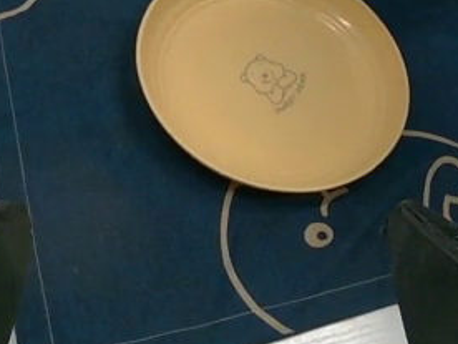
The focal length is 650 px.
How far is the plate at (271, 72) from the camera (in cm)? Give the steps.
Actual span ≈ 19.9 cm
Opposite edges: (146, 11), (398, 138)
Span in pixels = √((398 − 146)² + (138 − 11)²) = 282 px
Depth = focal length × actual span ÷ span in pixels = 650 × 19.9 ÷ 282 = 45.9 cm
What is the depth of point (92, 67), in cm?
45.2
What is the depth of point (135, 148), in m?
0.430
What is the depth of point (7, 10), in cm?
45.9
